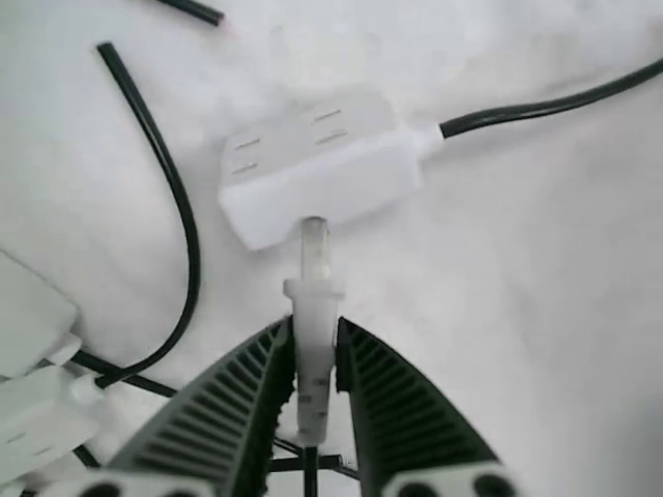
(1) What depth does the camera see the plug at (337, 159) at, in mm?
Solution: about 105mm
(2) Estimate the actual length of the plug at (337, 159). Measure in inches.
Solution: about 2.3in
